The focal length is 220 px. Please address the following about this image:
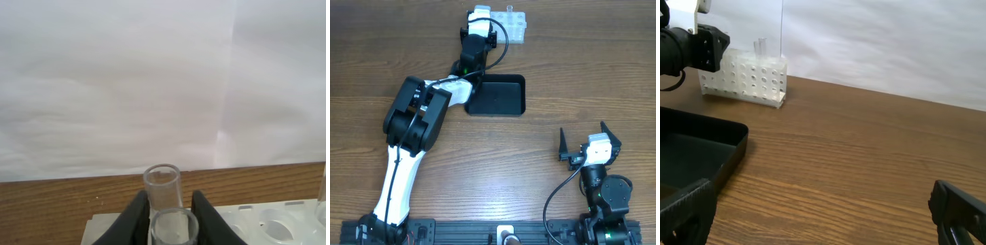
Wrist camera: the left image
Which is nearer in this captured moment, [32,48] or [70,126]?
[32,48]

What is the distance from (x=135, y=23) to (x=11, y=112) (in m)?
0.168

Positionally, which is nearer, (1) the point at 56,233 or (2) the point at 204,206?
(2) the point at 204,206

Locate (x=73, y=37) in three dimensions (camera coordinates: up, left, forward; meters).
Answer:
(0.082, 0.086, 0.214)

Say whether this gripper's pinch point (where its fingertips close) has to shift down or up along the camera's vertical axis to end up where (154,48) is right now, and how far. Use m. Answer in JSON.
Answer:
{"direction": "up", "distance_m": 0.111}

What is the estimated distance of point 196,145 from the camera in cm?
27.7

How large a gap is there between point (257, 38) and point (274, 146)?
0.464 feet

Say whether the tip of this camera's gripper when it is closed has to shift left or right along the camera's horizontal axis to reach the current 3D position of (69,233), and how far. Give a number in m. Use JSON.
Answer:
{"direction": "left", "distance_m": 0.096}

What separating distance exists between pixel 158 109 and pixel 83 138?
97 mm

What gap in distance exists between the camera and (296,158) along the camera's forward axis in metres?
0.297

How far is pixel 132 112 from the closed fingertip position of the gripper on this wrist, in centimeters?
16.8

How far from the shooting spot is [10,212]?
0.245 m

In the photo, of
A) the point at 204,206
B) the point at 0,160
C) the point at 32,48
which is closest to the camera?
the point at 204,206

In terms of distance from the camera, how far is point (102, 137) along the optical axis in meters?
0.266

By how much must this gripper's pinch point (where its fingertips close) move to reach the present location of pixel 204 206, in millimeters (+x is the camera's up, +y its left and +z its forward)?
(9, -11, -26)

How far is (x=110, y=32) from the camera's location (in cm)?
21.4

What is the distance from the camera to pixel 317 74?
249 millimetres

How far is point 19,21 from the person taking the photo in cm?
20.5

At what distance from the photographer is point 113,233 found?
0.210ft

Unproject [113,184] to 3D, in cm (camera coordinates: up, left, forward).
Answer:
(-7.8, 6.2, 27.7)

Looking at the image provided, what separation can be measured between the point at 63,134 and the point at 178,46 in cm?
16.5

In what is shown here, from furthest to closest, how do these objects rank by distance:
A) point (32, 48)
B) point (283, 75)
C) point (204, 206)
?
point (283, 75)
point (32, 48)
point (204, 206)

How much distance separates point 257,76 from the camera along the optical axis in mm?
244

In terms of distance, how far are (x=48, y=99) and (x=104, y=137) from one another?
7.4 centimetres

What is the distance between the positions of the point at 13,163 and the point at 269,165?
1.097 ft

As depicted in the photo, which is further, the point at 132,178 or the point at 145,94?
the point at 132,178

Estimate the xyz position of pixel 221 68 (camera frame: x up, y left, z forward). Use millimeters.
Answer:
(58, -64, 237)
